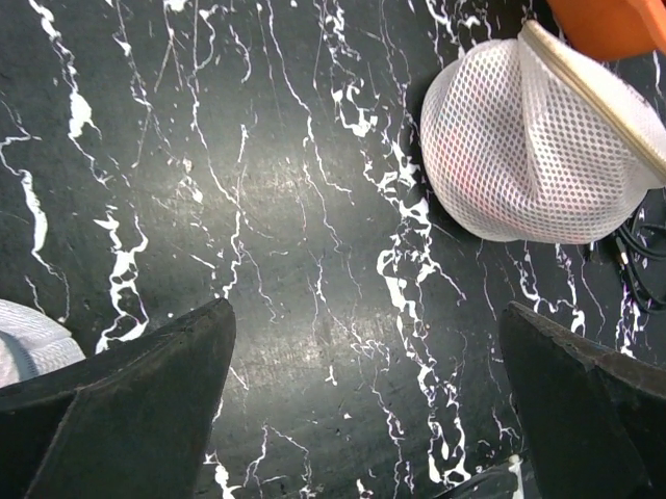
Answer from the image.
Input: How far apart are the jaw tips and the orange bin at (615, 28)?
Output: ~38.7 centimetres.
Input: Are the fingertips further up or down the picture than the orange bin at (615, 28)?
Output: Down.
